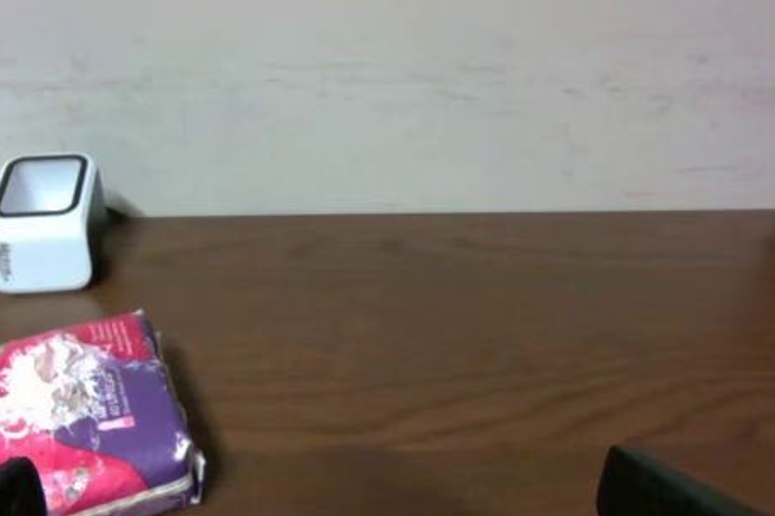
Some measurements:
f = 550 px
Question: How much reach is still needed along the approach axis to get level with the small white box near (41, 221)?
Answer: 36.2 centimetres

Question: Which way should I jog the tool to line it up with the small white box, left or right?
Answer: left

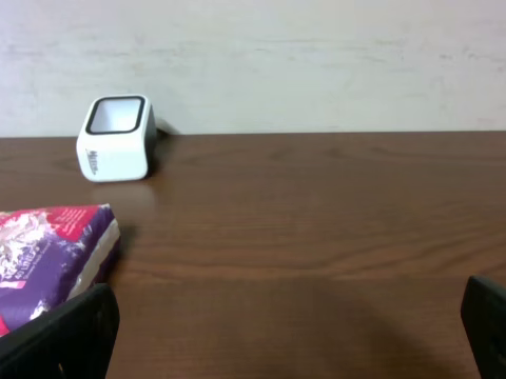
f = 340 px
Question: How much reach is still needed along the approach axis to get level with the pink-and-purple packet?
Answer: 14.4 centimetres

Question: Which way should I jog the tool to line it up with the small white box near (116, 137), left or right?
Answer: left

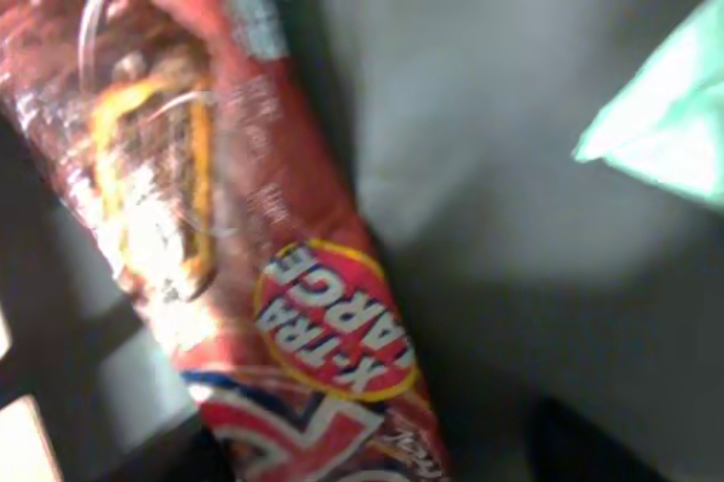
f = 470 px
Question: Which way should I jog the tool to line it up with the long red snack wrapper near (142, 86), left or right?
Answer: left

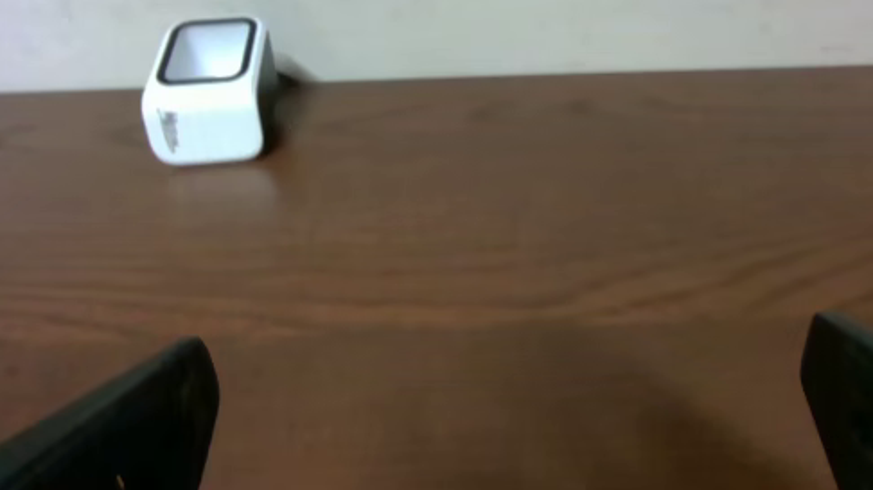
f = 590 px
Question: Which way should I jog the tool to line it up with the small white box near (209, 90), left or right?
Answer: left

